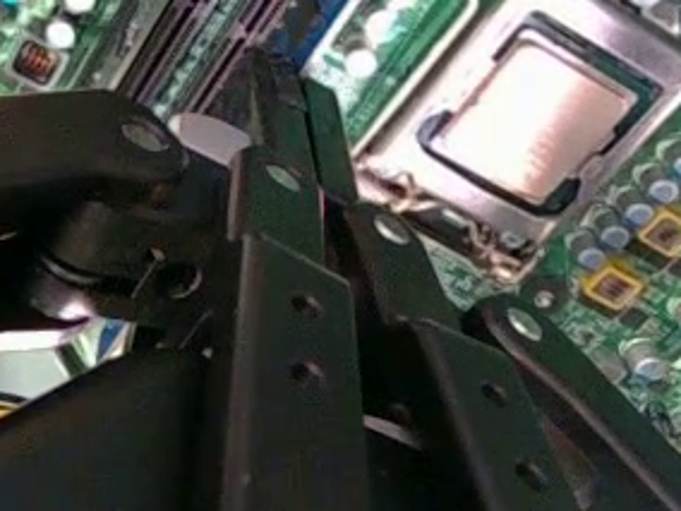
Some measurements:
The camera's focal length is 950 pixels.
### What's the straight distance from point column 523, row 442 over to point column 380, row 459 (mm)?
14 mm

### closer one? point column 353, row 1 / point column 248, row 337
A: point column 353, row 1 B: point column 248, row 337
B

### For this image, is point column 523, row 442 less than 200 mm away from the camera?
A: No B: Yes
B

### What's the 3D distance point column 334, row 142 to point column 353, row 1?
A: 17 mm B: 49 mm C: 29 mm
B

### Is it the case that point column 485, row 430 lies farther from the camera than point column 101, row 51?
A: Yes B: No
B

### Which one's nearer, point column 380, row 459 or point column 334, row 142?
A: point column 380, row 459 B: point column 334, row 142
A

